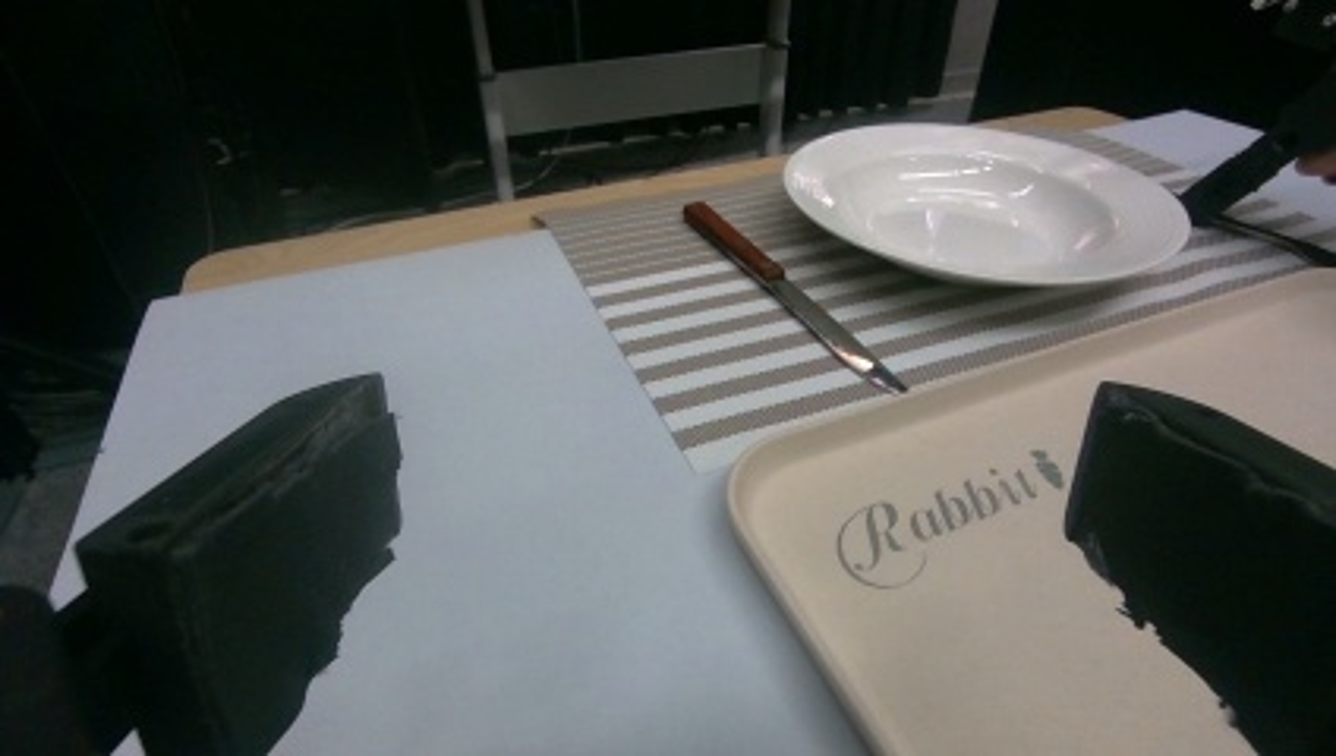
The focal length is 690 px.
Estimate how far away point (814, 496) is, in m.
0.249
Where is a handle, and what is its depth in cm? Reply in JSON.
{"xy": [704, 218], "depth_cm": 41.4}
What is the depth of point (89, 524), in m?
0.247
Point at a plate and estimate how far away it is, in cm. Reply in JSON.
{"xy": [984, 206], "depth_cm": 43.1}
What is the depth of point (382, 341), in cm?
33.4
